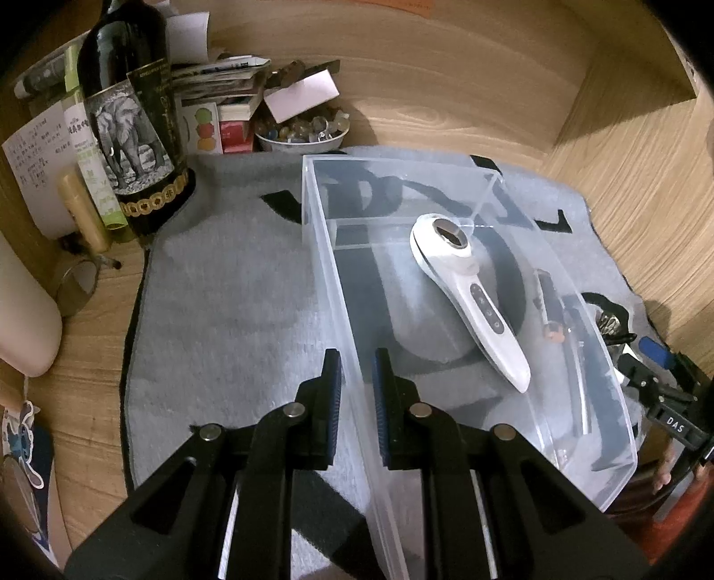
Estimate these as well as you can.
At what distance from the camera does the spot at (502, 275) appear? 235 millimetres
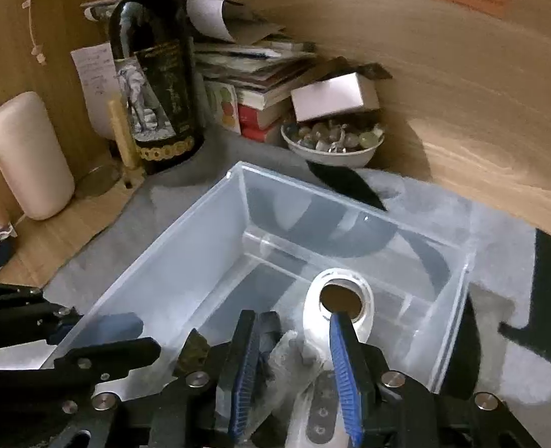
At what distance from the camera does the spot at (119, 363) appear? 128 millimetres
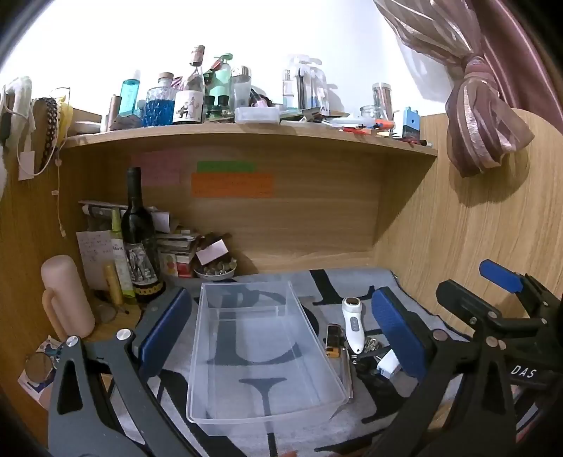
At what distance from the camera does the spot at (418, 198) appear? 431 millimetres
